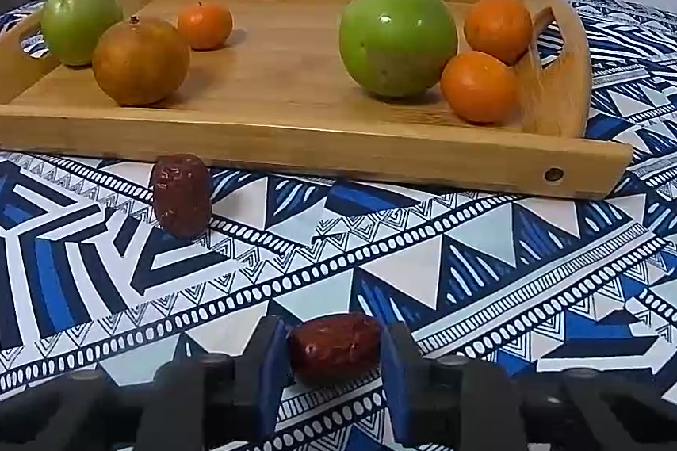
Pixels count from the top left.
<question>What's the end-to-end length of the dark date at x=178, y=178? [mm] Format: JSON</question>
<answer>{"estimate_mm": 33}</answer>
<question>Looking at the dark date at x=178, y=178, how wide is it? [mm] Format: JSON</question>
<answer>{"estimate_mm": 22}</answer>
